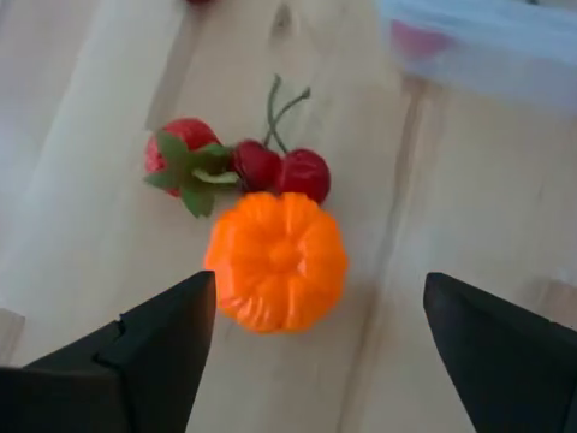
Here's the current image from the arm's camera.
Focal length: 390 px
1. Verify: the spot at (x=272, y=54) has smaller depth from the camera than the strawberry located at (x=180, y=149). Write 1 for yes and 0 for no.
0
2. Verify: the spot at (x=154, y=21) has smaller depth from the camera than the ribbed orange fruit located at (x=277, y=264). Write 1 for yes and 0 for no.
0
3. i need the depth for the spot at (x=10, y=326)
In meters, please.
0.168 m
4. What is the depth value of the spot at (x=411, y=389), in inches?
6.1 in
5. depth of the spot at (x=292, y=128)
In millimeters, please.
176 mm
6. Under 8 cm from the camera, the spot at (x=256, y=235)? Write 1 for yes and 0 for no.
0
